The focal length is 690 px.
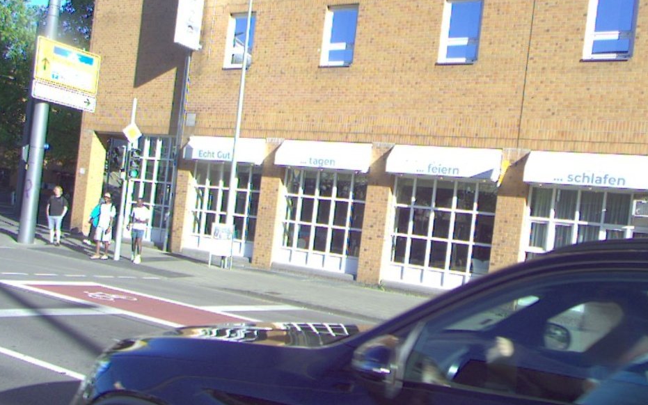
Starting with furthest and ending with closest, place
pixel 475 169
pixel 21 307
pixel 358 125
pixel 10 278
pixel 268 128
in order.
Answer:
pixel 268 128, pixel 358 125, pixel 475 169, pixel 10 278, pixel 21 307

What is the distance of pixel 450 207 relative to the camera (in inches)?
785

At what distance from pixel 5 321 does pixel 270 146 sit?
1369 centimetres

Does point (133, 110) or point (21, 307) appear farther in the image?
point (133, 110)

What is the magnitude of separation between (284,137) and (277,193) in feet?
5.55

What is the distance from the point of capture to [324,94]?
20.7 metres

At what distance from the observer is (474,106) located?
59.1 ft

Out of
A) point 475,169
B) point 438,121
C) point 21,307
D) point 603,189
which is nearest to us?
point 21,307

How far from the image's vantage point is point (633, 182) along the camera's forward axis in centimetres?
1529

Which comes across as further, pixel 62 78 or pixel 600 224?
pixel 62 78

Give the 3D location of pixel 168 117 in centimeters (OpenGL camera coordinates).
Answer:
(-540, 283, -2444)

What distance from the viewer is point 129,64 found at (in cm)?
2581

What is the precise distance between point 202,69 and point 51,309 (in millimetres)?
14836

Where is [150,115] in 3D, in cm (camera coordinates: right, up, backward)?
(-614, 298, -2494)

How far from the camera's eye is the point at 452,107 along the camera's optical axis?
18.3 metres

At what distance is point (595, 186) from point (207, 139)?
1265 centimetres

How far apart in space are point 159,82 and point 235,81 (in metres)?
3.66

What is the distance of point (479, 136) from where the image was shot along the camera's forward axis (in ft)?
58.5

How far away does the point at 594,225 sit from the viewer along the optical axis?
16227 millimetres

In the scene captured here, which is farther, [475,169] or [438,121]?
[438,121]

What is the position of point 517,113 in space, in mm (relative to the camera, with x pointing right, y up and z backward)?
(4919, 2166, -17366)

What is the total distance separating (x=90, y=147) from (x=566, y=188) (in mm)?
17889

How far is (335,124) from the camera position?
2036 cm
